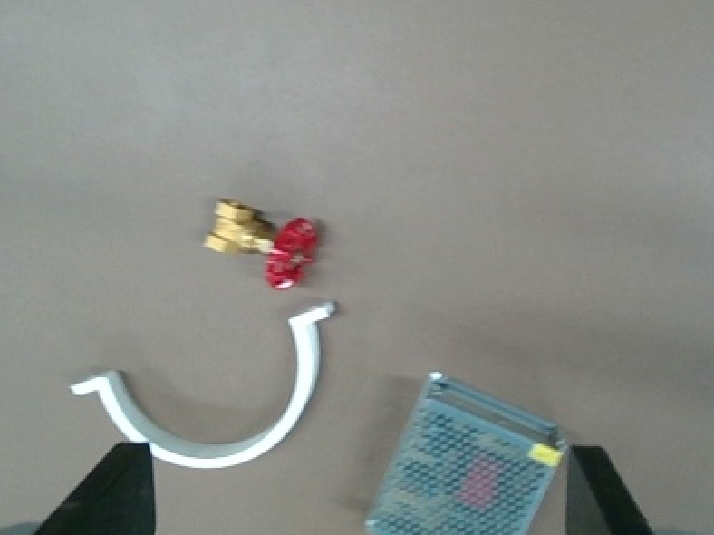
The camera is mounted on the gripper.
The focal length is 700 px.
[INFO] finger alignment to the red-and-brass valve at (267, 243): Left 85 millimeters, then up 16 millimeters
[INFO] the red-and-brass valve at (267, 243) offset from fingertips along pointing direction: 324 millimeters
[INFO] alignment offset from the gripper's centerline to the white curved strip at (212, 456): Left 131 millimeters, then down 143 millimeters
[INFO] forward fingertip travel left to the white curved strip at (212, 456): 339 millimeters
